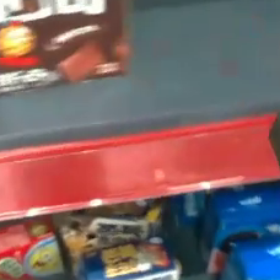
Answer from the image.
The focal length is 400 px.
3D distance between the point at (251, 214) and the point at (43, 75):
14.3 inches
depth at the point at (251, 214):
20.7 inches
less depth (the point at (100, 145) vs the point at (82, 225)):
the point at (100, 145)
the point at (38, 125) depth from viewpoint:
9.3 inches
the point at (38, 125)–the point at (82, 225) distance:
10.4 inches
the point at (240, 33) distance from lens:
12.6 inches
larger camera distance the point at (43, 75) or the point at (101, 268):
the point at (101, 268)
